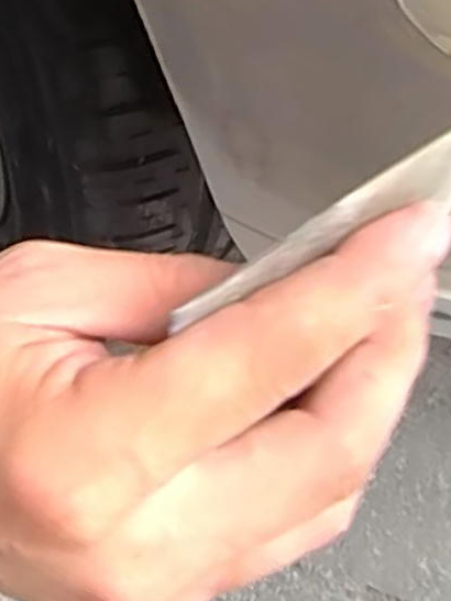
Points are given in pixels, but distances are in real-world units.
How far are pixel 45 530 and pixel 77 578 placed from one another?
0.054 feet

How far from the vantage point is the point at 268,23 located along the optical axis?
7.35 inches

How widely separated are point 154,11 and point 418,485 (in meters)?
0.421

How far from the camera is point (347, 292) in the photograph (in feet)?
0.468

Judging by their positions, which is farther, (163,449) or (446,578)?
(446,578)

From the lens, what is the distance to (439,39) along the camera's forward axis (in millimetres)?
165

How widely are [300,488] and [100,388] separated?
1.75 inches

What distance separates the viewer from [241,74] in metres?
0.206

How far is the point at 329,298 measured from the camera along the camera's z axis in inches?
5.57

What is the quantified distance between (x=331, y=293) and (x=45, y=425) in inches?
2.22

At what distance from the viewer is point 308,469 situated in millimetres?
149

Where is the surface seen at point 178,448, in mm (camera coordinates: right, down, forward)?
(-8, 26, 134)

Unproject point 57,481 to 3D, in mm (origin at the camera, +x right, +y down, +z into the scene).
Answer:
(-29, 31, 128)

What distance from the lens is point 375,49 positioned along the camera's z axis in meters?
0.175

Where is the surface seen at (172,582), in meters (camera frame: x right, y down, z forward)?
(-0.010, 0.054, 0.145)

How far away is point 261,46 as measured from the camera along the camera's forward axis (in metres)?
0.194

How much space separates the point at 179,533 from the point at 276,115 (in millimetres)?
115

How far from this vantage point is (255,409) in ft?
0.456

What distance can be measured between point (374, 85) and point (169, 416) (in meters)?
0.095
